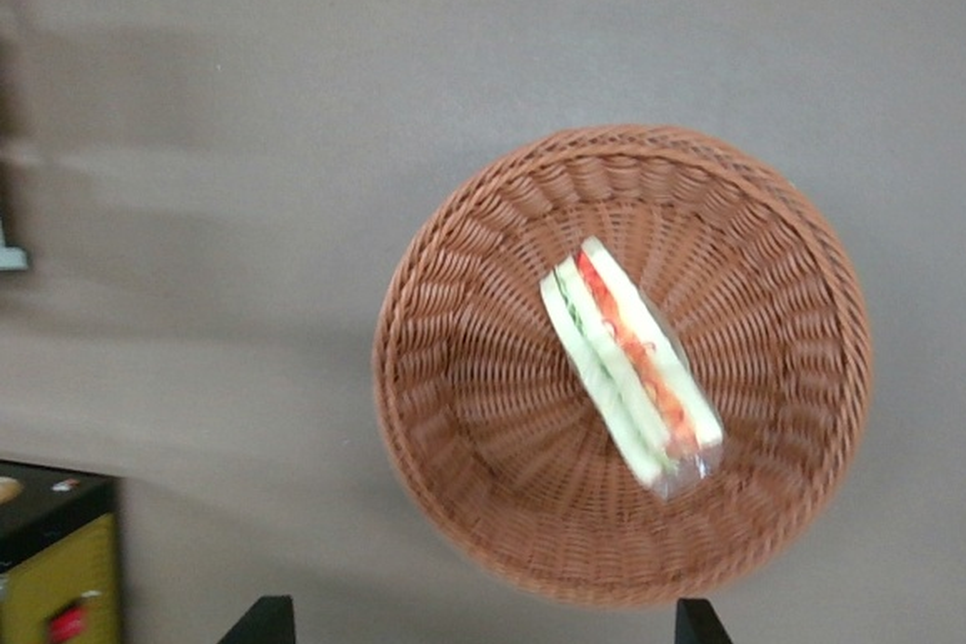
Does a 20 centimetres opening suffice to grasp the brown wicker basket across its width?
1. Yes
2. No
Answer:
2
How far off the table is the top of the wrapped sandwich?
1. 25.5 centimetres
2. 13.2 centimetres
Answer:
2
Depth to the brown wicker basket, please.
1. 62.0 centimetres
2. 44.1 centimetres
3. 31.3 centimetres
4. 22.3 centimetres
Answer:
2
